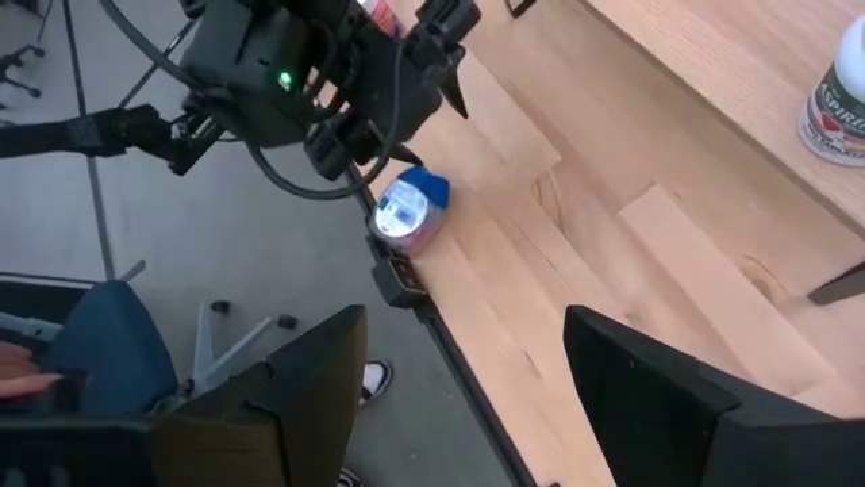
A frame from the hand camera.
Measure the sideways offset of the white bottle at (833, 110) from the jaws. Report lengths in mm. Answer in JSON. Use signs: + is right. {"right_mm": 167}
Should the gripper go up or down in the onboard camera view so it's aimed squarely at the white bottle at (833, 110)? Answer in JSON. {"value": "up"}
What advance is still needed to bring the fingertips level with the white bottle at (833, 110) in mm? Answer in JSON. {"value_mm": 104}
